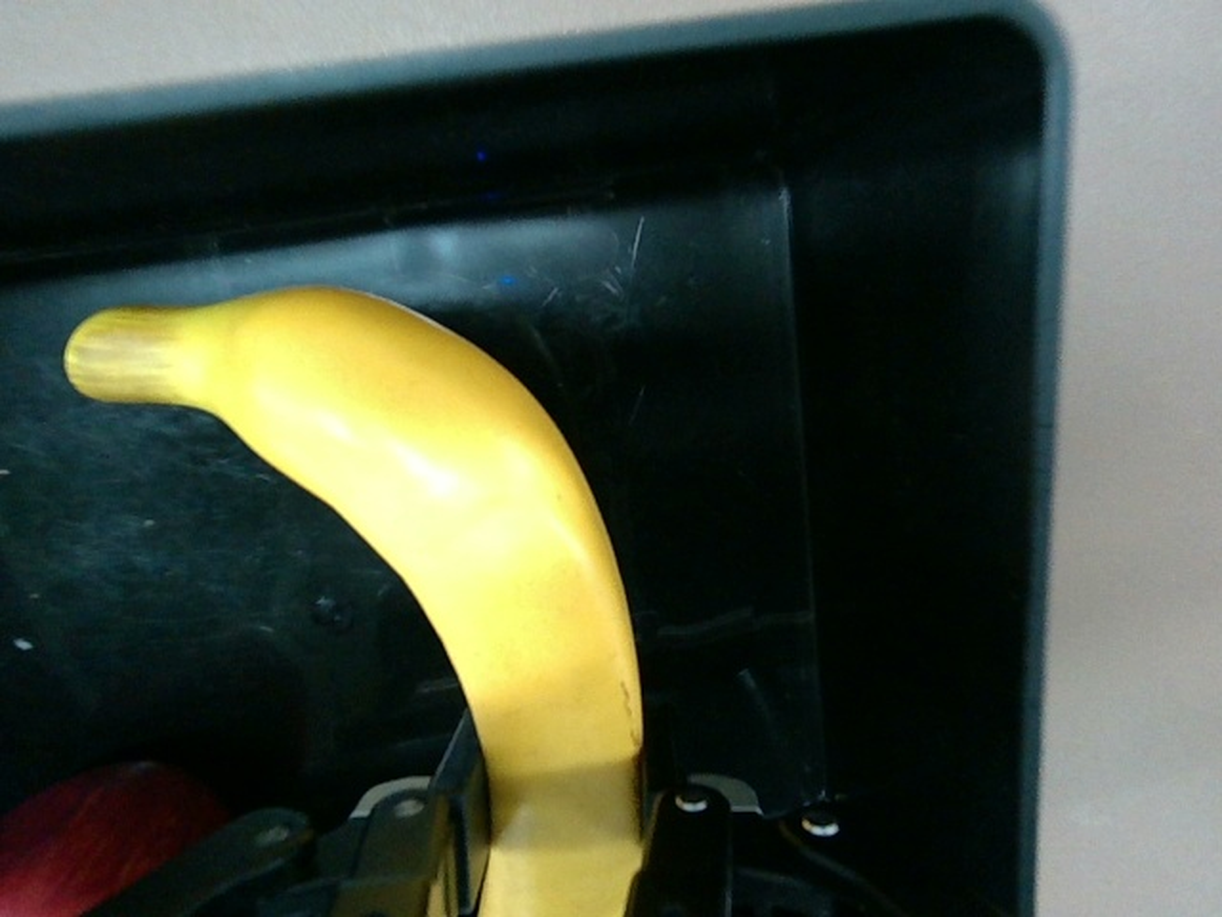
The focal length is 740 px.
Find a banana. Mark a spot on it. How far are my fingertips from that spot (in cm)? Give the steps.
Where the fingertips would meet: pixel (570, 746), depth: about 16.4 cm
Banana: pixel (388, 415), depth: about 12.0 cm
Ahead = object depth - fingertip depth = 12.0 - 16.4 = -4.4 cm
Right of the fingertips: about -2.7 cm
Down from the fingertips: about -7.1 cm
Straight-line distance = sqrt(ahead^2 + right^2 + down^2) = sqrt((-4.4)^2 + (-2.7)^2 + (-7.1)^2) = 8.8 cm
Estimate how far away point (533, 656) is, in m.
0.129
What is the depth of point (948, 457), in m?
0.151
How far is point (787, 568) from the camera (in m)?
0.237
